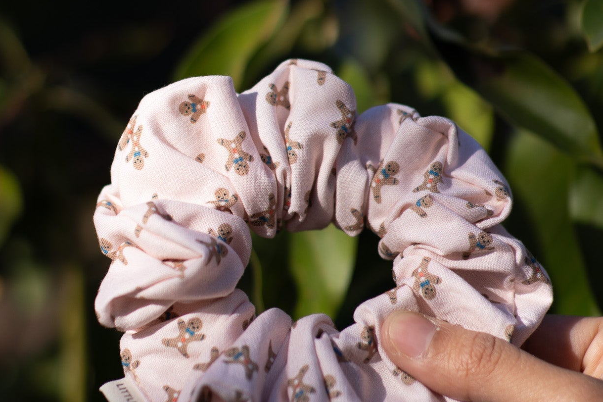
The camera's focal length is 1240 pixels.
1. Range to the scrunchie at (297, 186)? A rough figure will do.
330 millimeters
